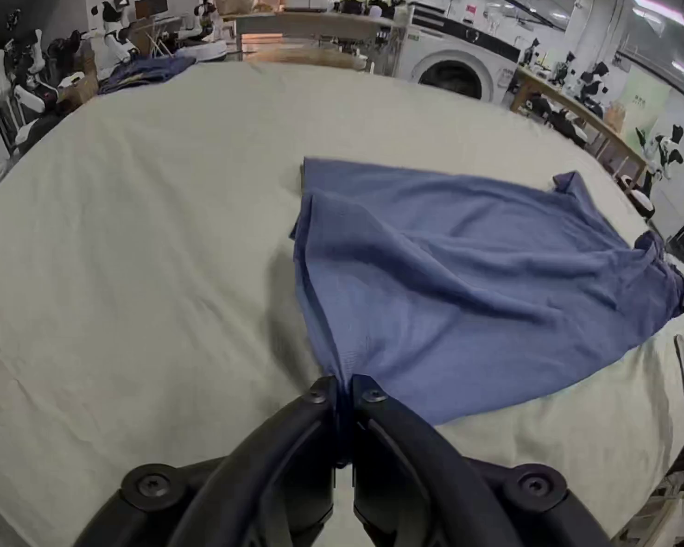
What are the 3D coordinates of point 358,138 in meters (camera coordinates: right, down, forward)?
(0.025, -0.205, 0.368)

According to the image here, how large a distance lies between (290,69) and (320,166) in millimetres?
565

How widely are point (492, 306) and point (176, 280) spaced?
267mm

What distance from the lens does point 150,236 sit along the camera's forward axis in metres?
0.216

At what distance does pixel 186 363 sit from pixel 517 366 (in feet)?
0.844

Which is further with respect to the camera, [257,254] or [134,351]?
[257,254]

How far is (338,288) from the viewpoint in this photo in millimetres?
177

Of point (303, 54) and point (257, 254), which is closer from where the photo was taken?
point (257, 254)

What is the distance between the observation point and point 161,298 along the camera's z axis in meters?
0.188

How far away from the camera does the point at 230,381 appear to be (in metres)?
0.168

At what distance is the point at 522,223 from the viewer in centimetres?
27.2

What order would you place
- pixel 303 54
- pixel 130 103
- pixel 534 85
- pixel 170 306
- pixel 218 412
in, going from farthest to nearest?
1. pixel 303 54
2. pixel 534 85
3. pixel 130 103
4. pixel 170 306
5. pixel 218 412

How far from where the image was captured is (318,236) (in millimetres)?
202

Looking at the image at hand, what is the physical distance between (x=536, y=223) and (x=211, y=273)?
0.376m

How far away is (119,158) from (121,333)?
0.948 feet

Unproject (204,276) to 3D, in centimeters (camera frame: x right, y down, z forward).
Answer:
(-11.7, 0.3, 20.6)

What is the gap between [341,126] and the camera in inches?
15.17

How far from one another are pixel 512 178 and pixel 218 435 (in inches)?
21.26

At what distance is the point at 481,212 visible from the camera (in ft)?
0.878

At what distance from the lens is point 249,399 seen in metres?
0.164

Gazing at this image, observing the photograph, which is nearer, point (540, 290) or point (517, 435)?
point (517, 435)

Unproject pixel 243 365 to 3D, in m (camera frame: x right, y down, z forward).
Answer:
(-0.071, 0.067, 0.175)

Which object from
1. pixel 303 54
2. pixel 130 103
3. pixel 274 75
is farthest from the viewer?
pixel 303 54
